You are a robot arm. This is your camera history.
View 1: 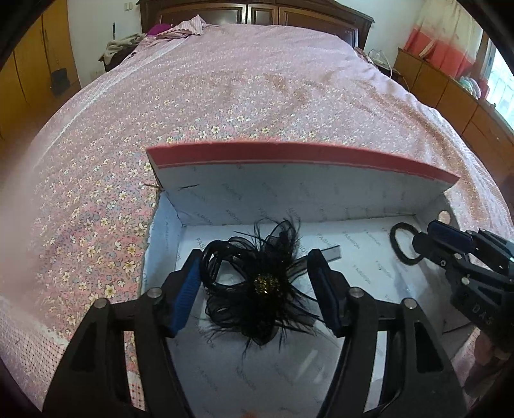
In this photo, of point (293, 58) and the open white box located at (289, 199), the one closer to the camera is the open white box located at (289, 199).
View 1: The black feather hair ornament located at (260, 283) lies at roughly 9.7 centimetres from the camera.
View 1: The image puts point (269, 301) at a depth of 9.5 centimetres.
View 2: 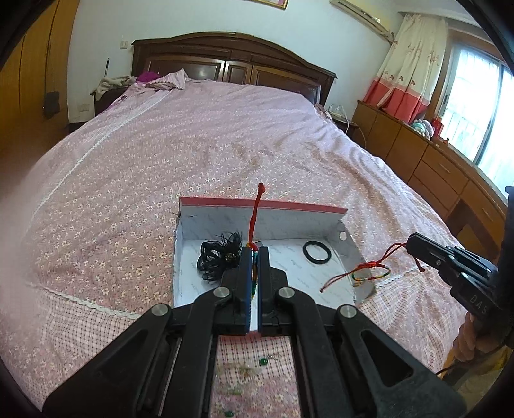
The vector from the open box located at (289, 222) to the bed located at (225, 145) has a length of 36.1 centimetres.
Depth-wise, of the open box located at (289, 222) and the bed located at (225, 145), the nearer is the open box.
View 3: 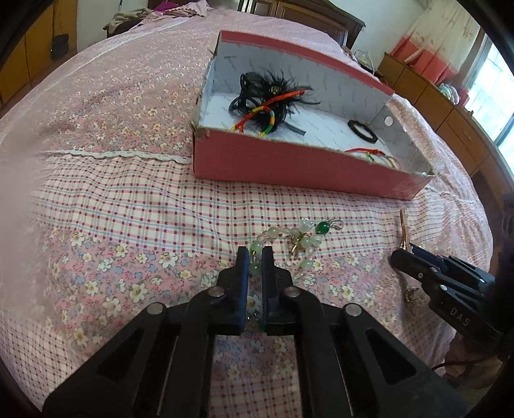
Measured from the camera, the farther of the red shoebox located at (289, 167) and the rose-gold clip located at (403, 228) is the rose-gold clip.
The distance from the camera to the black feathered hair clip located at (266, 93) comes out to 17.1 centimetres.
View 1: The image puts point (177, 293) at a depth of 7.2 centimetres.
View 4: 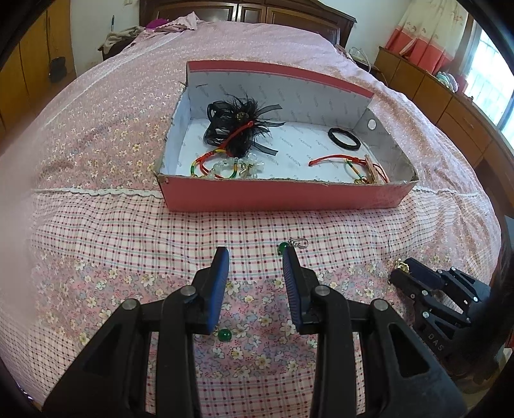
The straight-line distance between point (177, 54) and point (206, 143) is 58.1 centimetres.
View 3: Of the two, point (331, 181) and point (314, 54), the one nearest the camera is point (331, 181).
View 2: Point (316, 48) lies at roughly 146.7 centimetres from the camera.
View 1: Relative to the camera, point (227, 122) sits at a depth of 25.2 centimetres.
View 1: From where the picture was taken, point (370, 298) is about 6.4 centimetres away.
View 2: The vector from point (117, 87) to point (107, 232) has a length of 159.0 centimetres.
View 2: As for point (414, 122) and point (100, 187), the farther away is point (414, 122).
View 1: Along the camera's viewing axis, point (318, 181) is 12.7 centimetres out.
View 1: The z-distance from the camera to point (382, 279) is 14.1 centimetres.
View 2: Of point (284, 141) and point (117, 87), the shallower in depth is point (284, 141).
